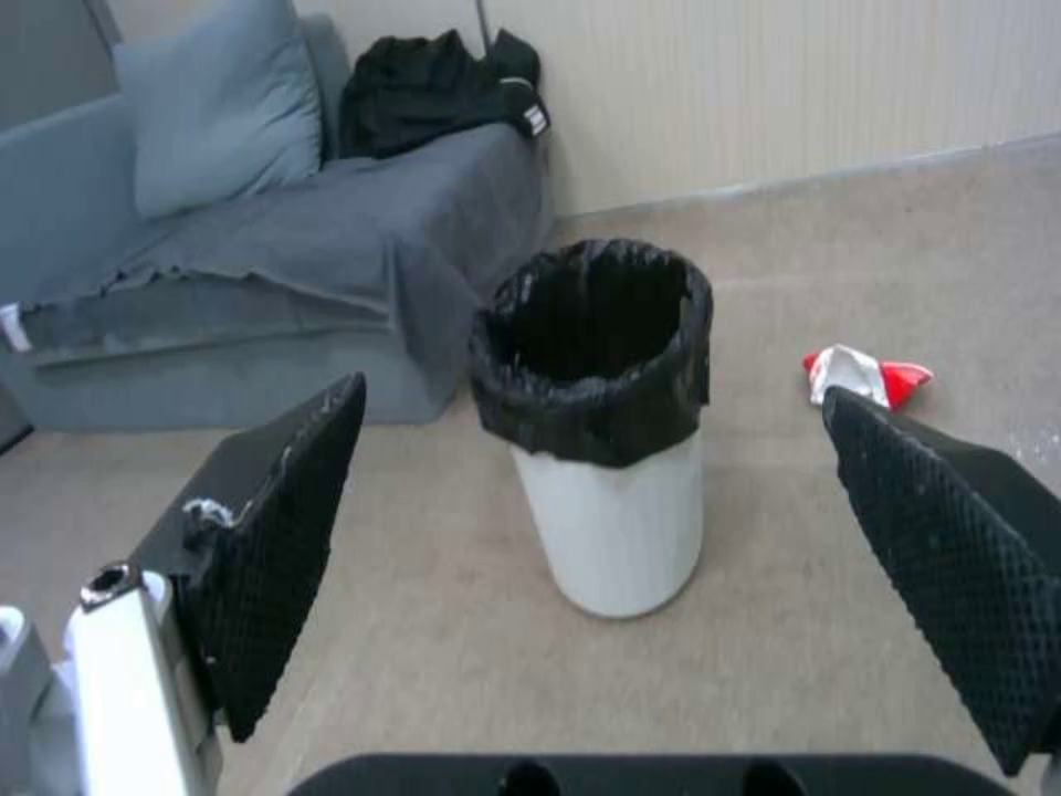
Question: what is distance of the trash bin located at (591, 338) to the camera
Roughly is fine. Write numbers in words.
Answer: sixty-nine centimetres

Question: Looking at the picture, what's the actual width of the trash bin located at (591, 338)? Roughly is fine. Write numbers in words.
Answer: twenty-one centimetres

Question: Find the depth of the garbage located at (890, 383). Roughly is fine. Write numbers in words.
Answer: seventy-one centimetres

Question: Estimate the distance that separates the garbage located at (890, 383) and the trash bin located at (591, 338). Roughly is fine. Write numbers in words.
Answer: thirty-nine centimetres

